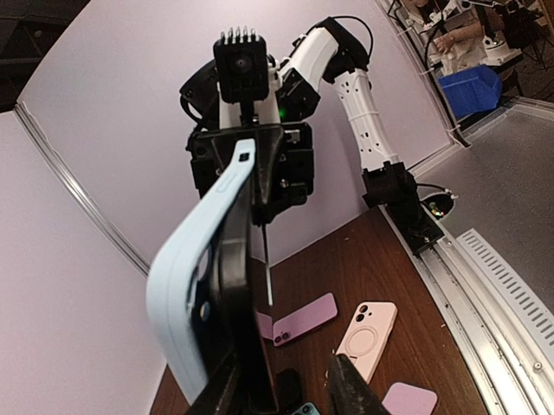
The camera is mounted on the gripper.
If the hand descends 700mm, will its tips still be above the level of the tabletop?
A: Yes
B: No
B

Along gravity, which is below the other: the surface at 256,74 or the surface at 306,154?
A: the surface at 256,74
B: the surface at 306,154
B

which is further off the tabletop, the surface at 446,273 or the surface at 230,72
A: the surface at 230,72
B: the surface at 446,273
A

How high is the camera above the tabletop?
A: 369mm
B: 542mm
A

